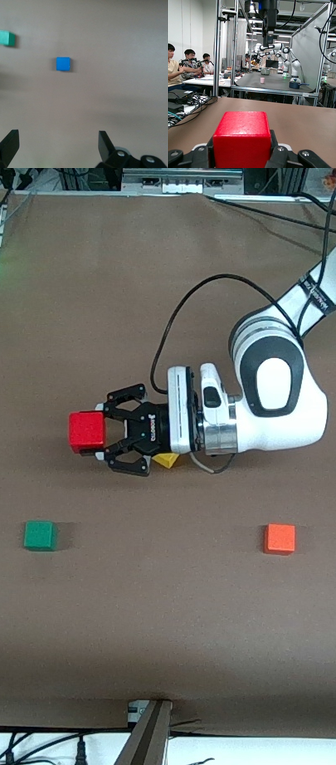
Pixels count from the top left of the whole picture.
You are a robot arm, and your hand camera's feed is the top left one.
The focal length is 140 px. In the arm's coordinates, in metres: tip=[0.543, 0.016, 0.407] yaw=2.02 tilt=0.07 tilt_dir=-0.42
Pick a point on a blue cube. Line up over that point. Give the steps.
Blue cube: pixel (63, 63)
Where the gripper would land: (70, 83)
Offset right in the picture ~ -0.025 m
Offset up in the picture ~ 0.081 m
Picture right, in the arm's axes = (cos(yaw), sin(yaw)) = (cos(2.02), sin(2.02)) = (-0.434, 0.901)
Picture up, in the arm's axes = (-sin(yaw), cos(yaw)) = (-0.901, -0.434)
Move = offset right * picture right + offset up * picture up = -0.025 * (-0.434, 0.901) + 0.081 * (-0.901, -0.434) = (-0.062, -0.058) m
Goal = tip + move = (0.543, 0.016) + (-0.062, -0.058) = (0.481, -0.042) m
Distance to move = sqrt((-0.062)**2 + (-0.058)**2) = 0.085 m
Lined up before the move (within 0.02 m)? 0.085 >= 0.02, so no
